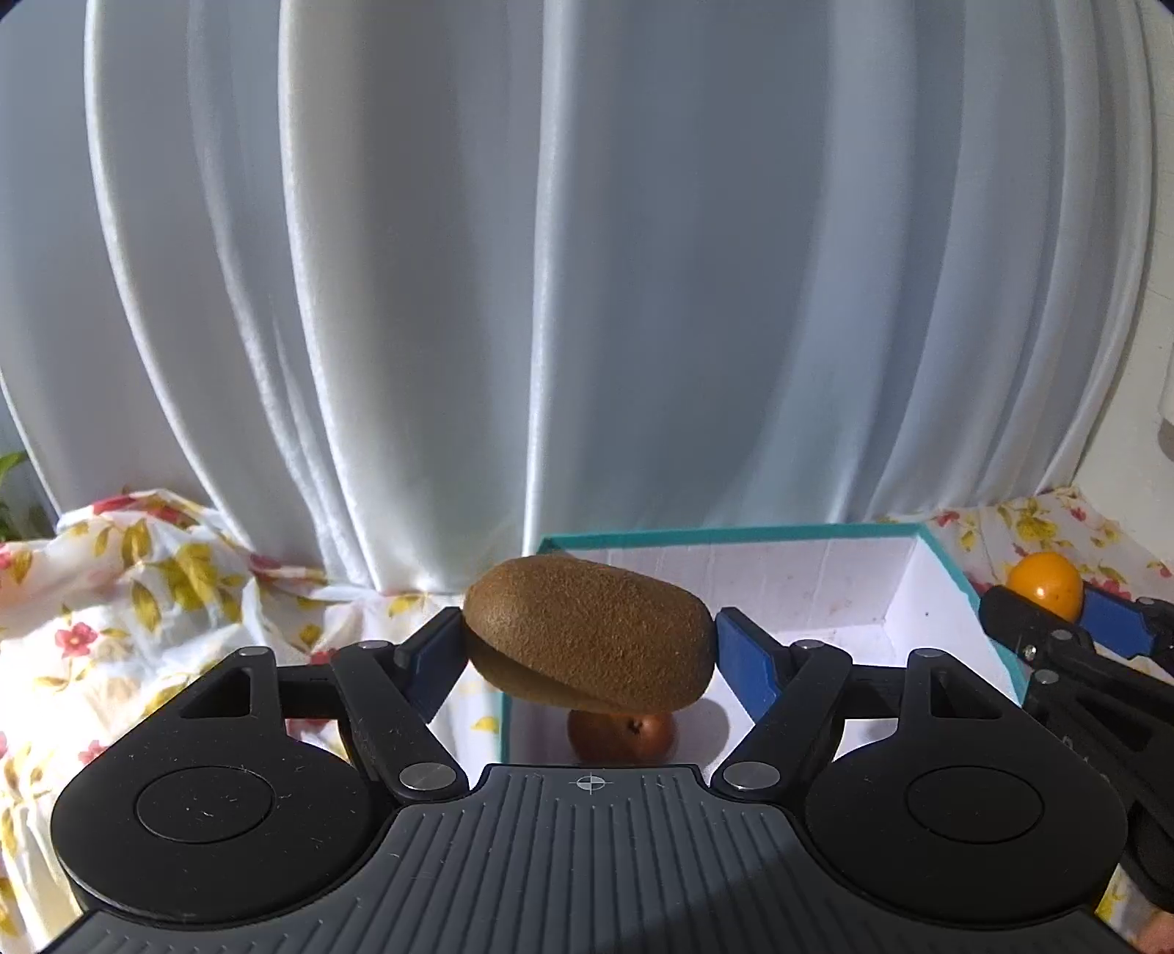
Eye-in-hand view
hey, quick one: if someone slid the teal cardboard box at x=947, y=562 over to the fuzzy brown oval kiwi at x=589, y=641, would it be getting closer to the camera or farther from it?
closer
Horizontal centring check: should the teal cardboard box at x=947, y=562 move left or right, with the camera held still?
left
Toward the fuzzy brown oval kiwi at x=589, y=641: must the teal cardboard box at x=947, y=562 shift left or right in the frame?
left
